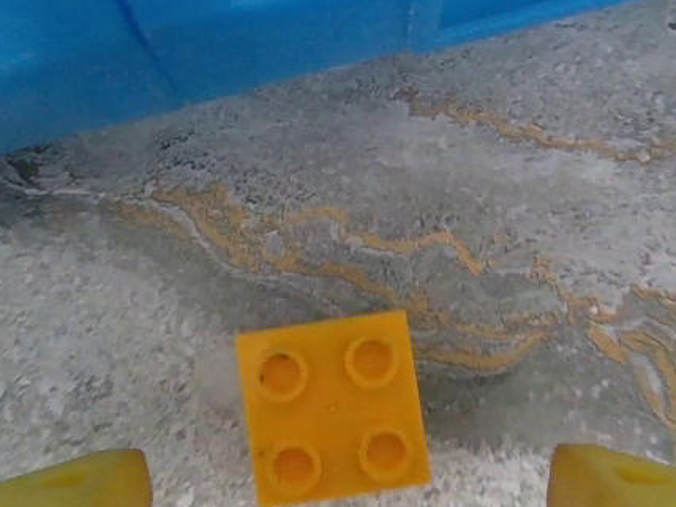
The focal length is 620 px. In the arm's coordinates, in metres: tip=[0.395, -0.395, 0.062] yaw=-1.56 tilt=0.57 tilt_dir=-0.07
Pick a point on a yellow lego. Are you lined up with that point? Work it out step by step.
Yellow lego: pixel (332, 401)
Spot straight below the gripper: (341, 459)
Gap right in the picture ≈ -0.002 m
Gap up in the picture ≈ 0.010 m
Picture right, in the arm's axes = (cos(yaw), sin(yaw)) = (cos(-1.56), sin(-1.56)) = (0.011, -1.000)
Picture up, in the arm's axes = (-sin(yaw), cos(yaw)) = (1.000, 0.011)
Move = gap right * picture right + gap up * picture up = -0.002 * (0.011, -1.000) + 0.010 * (1.000, 0.011) = (0.010, 0.002) m
New position = tip + move = (0.395, -0.395) + (0.010, 0.002) = (0.405, -0.393) m
Distance to move = sqrt(0.010^2 + 0.002^2) = 0.010 m
Lined up (within 0.02 m)? 0.010 < 0.02, so yes
